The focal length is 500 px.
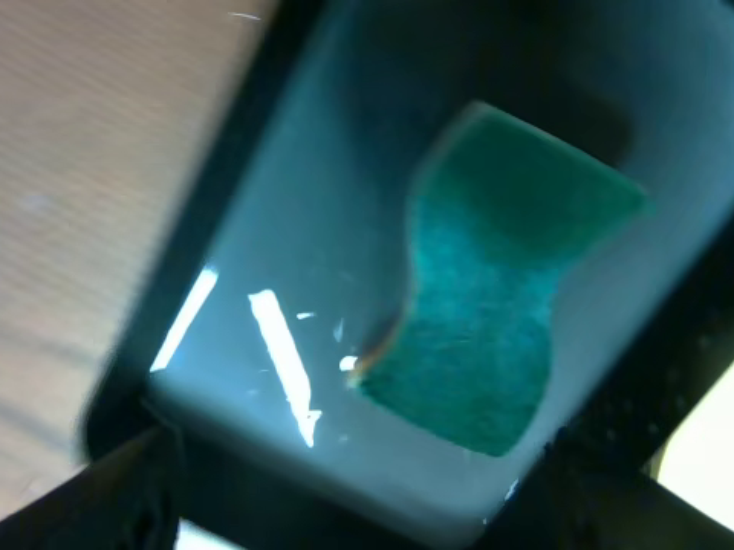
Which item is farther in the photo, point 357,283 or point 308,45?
point 357,283

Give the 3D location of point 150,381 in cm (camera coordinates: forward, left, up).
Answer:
(21.5, 9.4, -4.6)

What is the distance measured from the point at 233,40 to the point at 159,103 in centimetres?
3.7

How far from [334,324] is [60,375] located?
4.97 inches

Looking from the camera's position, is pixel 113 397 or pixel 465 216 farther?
pixel 113 397

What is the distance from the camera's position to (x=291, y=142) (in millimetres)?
189

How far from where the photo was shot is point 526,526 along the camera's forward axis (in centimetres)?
21.5

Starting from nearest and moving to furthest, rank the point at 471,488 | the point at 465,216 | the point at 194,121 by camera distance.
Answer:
the point at 465,216
the point at 194,121
the point at 471,488

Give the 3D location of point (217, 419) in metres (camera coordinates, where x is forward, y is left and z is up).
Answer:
(0.221, 0.067, -0.065)

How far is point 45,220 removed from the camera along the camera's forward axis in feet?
0.658

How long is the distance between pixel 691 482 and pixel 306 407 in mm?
178

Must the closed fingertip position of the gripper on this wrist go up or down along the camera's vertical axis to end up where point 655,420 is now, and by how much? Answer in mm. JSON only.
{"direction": "down", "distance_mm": 20}

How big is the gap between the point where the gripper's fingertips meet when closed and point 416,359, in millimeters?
89

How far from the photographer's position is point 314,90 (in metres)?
0.183

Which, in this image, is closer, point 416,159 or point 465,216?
point 465,216

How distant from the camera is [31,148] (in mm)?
193

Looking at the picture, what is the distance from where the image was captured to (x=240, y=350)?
0.212 meters

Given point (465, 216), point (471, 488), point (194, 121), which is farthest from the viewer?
point (471, 488)

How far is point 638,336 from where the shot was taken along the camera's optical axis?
205mm

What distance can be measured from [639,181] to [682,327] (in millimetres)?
59

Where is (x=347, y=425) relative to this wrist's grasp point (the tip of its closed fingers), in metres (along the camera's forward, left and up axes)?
(0.126, 0.007, -0.033)

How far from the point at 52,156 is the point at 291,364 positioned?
0.414 ft

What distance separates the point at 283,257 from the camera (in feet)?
0.659

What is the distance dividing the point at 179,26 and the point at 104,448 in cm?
16.0

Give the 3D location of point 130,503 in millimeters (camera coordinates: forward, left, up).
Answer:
(76, 37, -35)

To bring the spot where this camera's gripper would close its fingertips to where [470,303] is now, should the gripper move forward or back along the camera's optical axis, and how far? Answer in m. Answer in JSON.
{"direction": "forward", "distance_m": 0.081}

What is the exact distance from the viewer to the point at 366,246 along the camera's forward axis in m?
0.199
